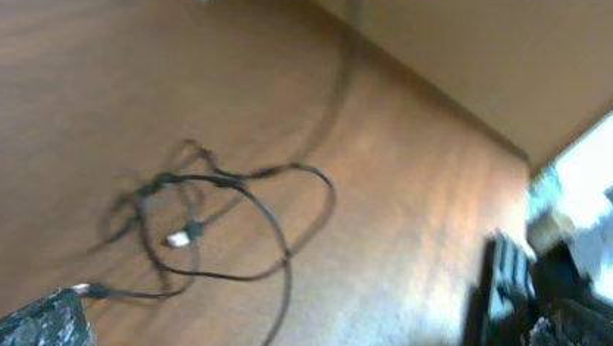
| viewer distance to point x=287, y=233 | 529 millimetres. |
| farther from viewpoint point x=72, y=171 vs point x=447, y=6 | Point x=447, y=6. |
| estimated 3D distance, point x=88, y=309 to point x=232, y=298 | 121 millimetres. |
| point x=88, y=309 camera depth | 381 millimetres. |
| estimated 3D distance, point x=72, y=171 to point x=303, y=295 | 251 millimetres. |
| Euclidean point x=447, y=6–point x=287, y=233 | 603 millimetres. |
